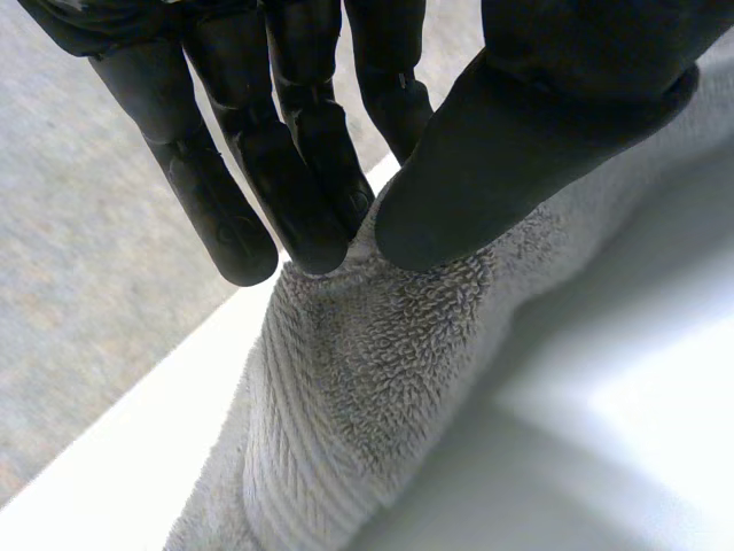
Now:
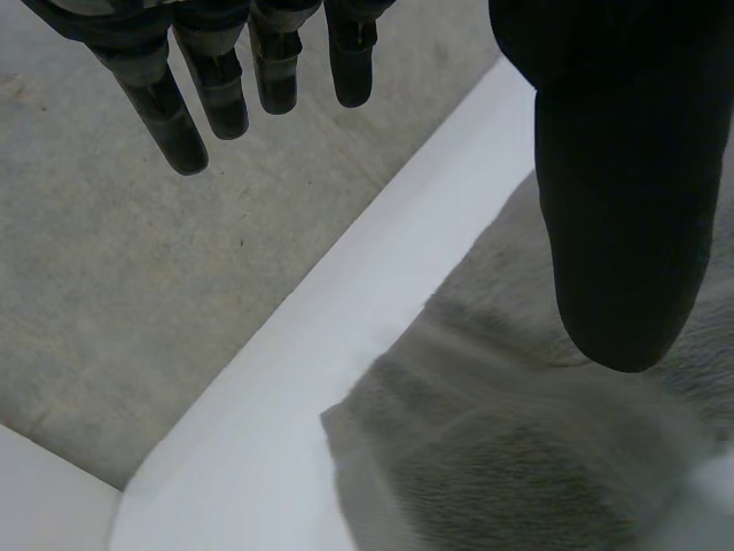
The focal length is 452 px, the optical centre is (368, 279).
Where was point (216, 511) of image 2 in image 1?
out of view
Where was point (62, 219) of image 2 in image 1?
out of view
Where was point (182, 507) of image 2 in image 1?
out of view
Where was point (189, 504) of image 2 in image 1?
out of view
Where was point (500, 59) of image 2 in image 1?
hidden
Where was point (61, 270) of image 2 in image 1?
out of view
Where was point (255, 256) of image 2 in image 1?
[147, 304]
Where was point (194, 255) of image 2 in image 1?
[80, 299]
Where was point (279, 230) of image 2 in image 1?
[176, 279]
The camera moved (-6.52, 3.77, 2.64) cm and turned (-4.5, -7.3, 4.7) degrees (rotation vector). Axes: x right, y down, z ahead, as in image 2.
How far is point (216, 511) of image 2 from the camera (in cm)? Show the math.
Match in image 1: out of view, so can't triangulate
Depth by eye ~ 42.6 cm
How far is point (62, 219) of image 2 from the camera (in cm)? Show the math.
Match in image 1: out of view, so can't triangulate
Depth by eye ~ 55.1 cm
